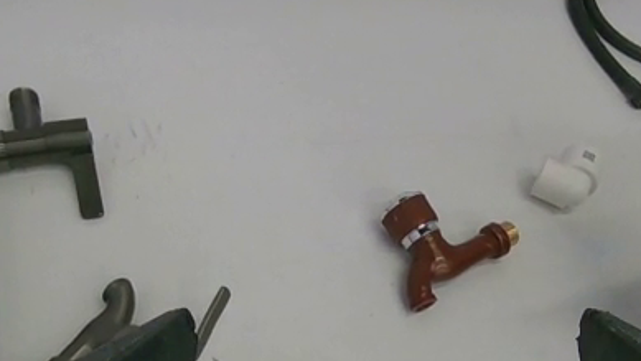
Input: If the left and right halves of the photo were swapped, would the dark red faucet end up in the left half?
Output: yes
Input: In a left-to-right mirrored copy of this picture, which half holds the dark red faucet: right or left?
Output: left
